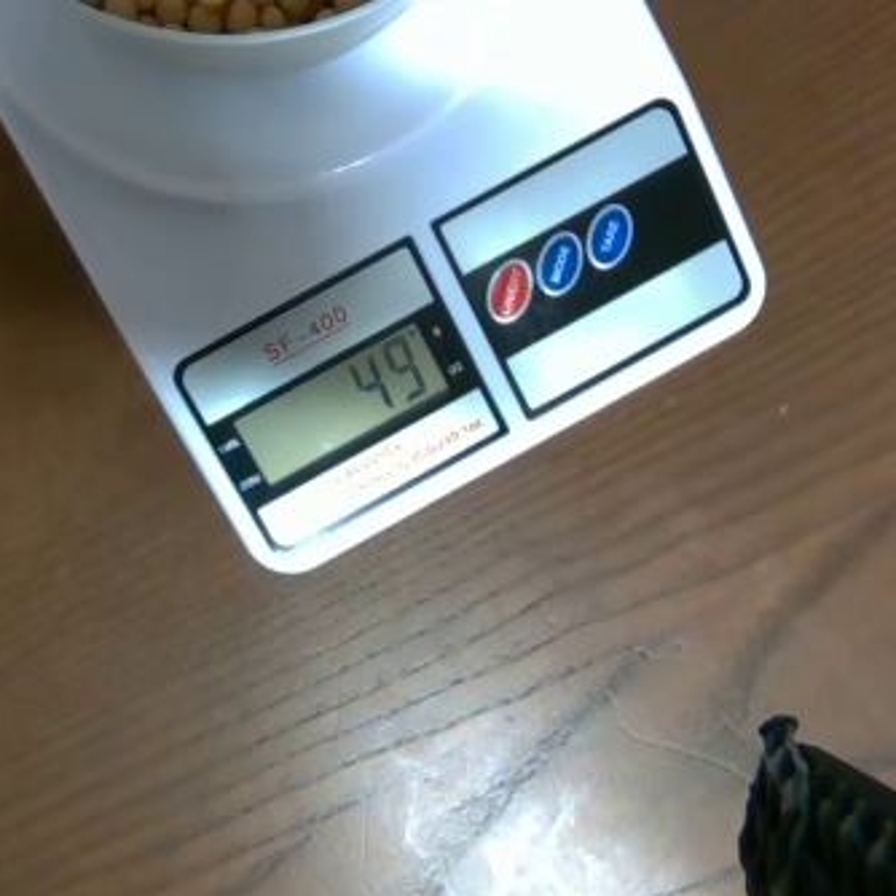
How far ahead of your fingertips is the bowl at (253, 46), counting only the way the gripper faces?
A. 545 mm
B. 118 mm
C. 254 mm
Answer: B
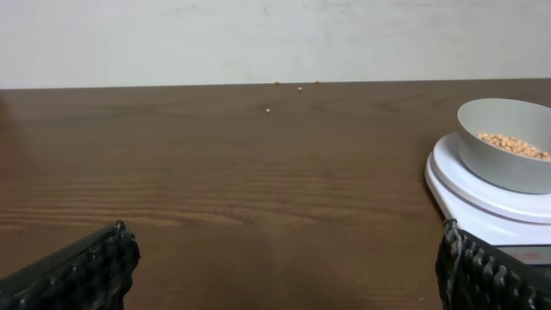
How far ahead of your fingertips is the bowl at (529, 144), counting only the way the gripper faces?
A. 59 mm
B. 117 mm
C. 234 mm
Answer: C
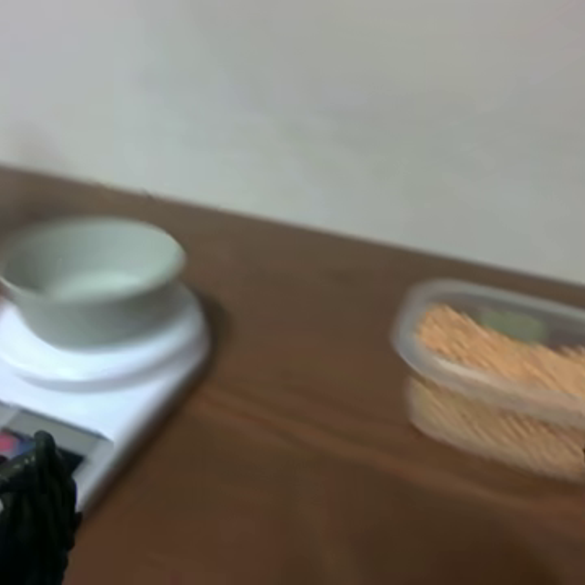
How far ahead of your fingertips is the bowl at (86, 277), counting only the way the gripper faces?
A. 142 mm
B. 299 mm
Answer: B
